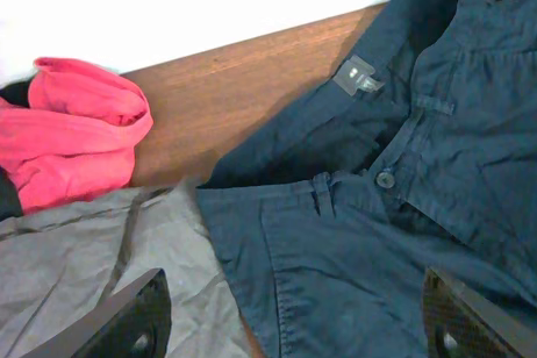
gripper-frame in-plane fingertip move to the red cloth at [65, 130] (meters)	0.244 left and 0.078 down
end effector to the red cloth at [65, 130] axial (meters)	0.292
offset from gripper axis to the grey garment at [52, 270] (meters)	0.227 left and 0.177 down
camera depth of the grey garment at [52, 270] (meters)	0.347
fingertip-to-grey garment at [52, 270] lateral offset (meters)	0.227 left
